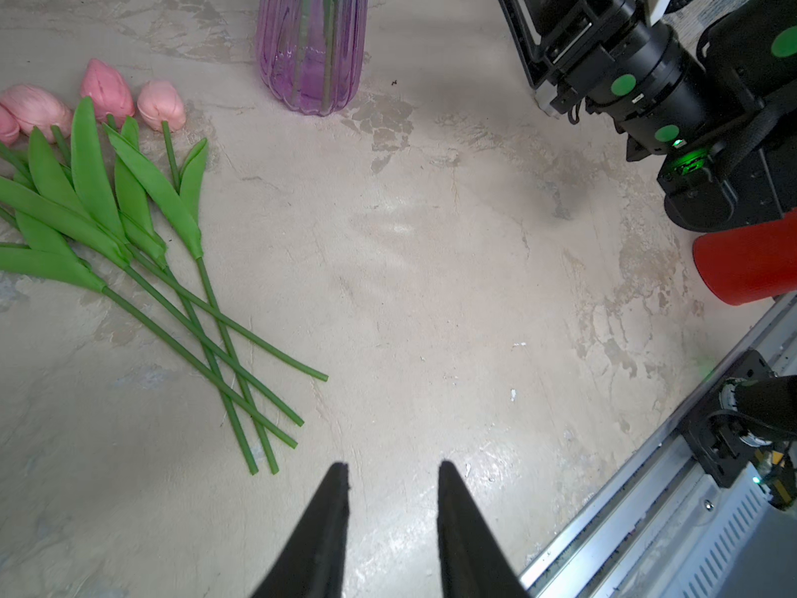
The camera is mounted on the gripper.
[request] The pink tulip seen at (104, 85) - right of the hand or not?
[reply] no
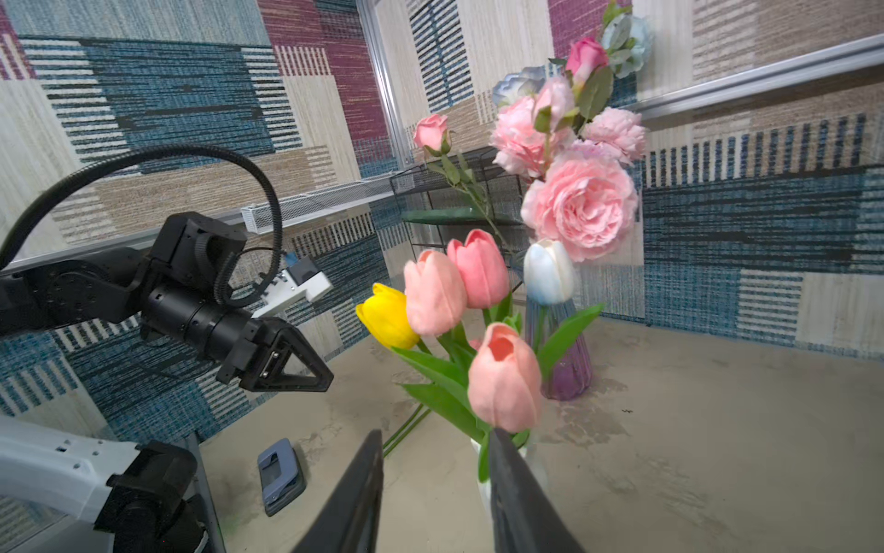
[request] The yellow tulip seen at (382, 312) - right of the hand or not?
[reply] no
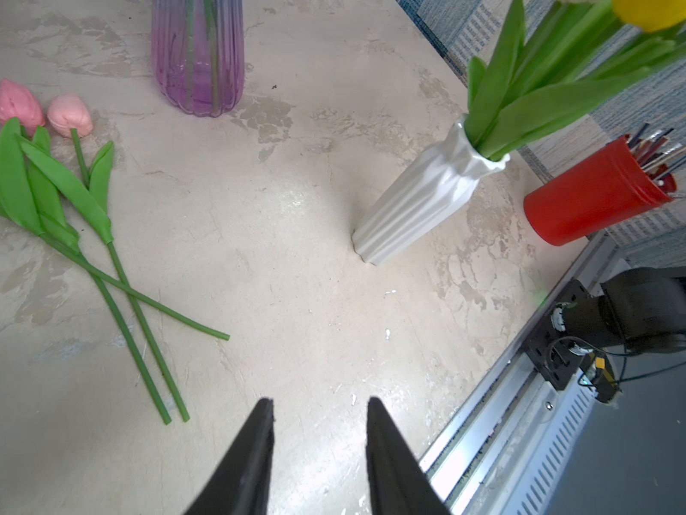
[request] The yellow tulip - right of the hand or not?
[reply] yes
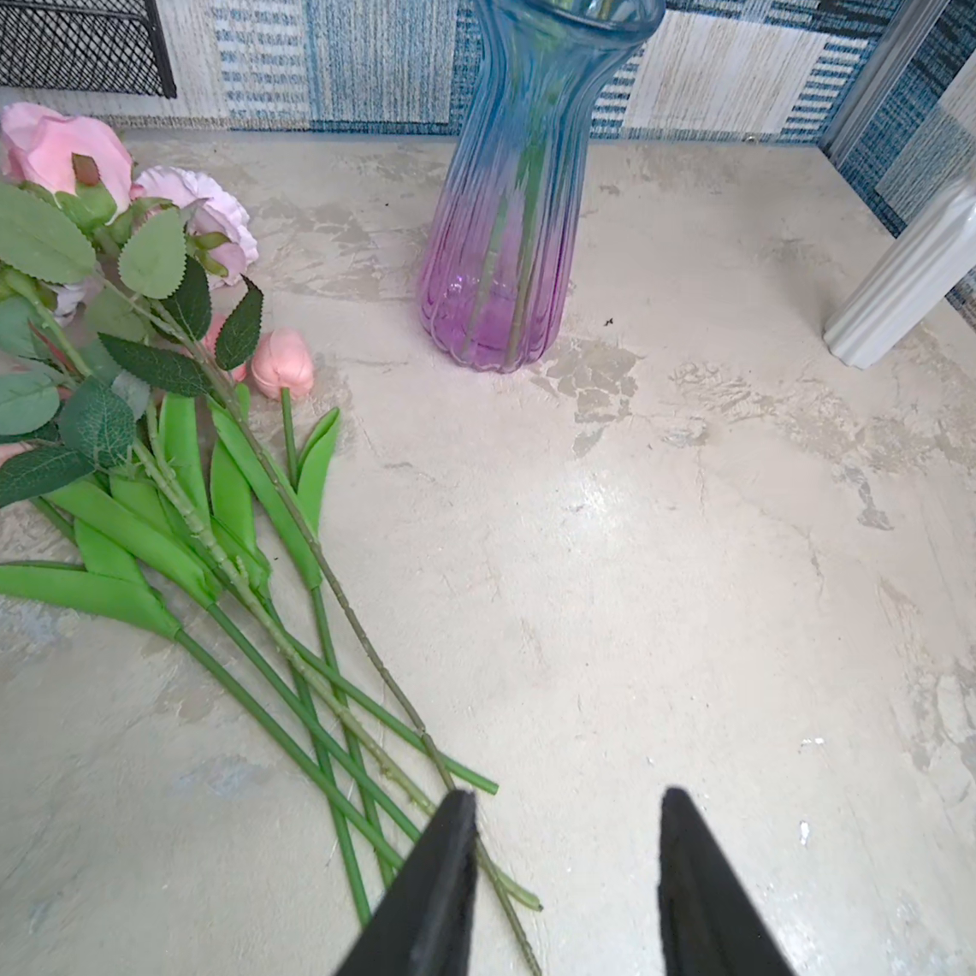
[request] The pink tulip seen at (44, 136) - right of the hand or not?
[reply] no
